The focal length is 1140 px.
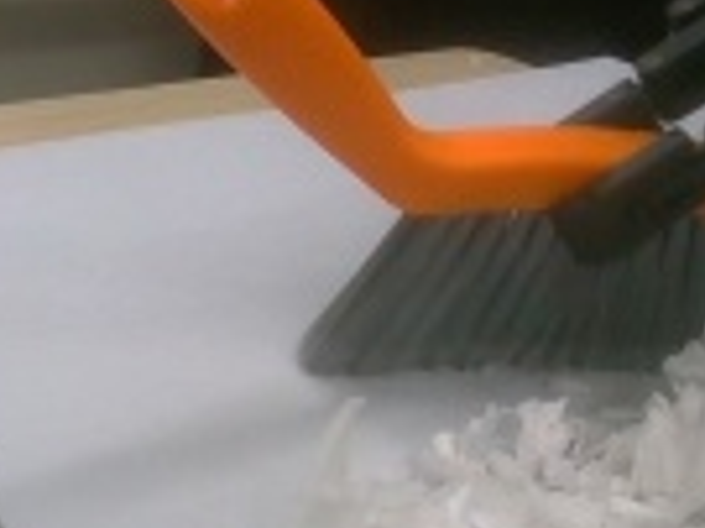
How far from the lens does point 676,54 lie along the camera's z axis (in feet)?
1.092

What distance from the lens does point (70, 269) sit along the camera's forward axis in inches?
14.42

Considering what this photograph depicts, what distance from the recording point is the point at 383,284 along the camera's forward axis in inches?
13.10

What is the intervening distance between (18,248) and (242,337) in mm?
88

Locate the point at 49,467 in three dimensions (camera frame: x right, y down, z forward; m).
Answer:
(-0.074, 0.050, 0.268)

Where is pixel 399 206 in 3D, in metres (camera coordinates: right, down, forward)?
(0.011, -0.014, 0.304)

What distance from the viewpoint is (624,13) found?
129.1 cm

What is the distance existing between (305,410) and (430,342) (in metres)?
0.049

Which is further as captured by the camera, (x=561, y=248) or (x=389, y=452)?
(x=561, y=248)

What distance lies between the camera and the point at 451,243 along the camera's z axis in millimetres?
335

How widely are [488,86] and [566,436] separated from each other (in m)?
0.361

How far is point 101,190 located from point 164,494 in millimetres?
190

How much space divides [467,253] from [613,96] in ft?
0.208

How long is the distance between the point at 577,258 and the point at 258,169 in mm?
192

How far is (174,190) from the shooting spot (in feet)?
1.449

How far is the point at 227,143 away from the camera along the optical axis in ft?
1.628

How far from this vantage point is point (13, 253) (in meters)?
0.370

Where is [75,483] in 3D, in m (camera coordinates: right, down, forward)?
(-0.067, 0.053, 0.265)

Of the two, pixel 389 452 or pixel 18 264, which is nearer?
pixel 389 452

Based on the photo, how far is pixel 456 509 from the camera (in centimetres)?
27.9
